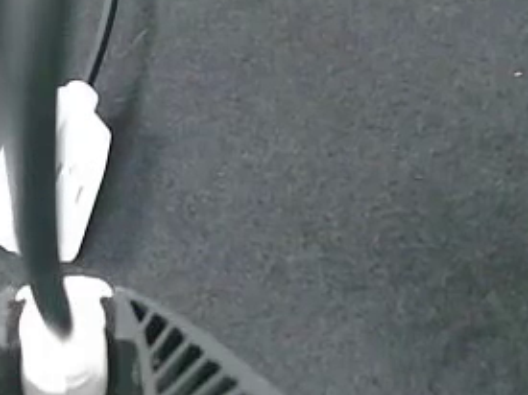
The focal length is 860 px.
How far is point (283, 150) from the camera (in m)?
0.245
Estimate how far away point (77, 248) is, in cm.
25.1
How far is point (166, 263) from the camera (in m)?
0.241
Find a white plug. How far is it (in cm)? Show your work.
Pixel: (64, 372)
Edges: (22, 365), (108, 365)
Apparent span = 108 - 22 = 86 px
True span ≈ 1.2 cm
Depth = focal length · true span / apparent span = 860 · 1.2 / 86 = 12.0 cm
